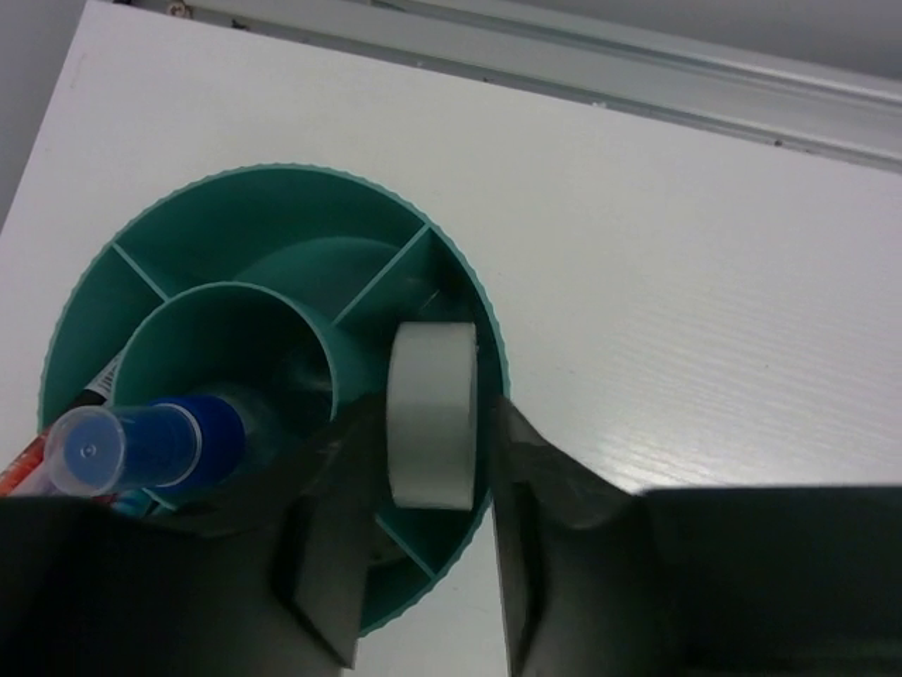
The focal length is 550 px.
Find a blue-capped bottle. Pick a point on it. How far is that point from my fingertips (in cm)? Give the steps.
Where the fingertips would meet: pixel (433, 406), depth ≈ 14.9 cm
Blue-capped bottle: pixel (157, 442), depth ≈ 11.1 cm
Forward = object depth - fingertip depth = 11.1 - 14.9 = -3.8 cm
Right of the fingertips ≈ -5.5 cm
Down from the fingertips ≈ 0.3 cm
Distance = sqrt(forward^2 + right^2 + down^2) = sqrt((-3.8)^2 + (-5.5)^2 + 0.3^2) = 6.7 cm
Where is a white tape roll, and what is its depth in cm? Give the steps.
Location: (433, 415)
Opposite edges: (431, 322), (431, 508)
Size in pixels = 508 - 322 = 186 px
Physical size ≈ 5.1 cm
Distance from the camera = focal length * physical size / size in pixels = 550 * 5.1 / 186 = 15.1 cm
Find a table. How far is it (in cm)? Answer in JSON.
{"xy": [677, 254], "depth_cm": 25.0}
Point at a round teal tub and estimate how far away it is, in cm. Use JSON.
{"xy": [283, 205], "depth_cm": 18.6}
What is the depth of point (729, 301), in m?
0.245
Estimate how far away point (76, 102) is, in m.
0.292
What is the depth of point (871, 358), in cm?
23.6
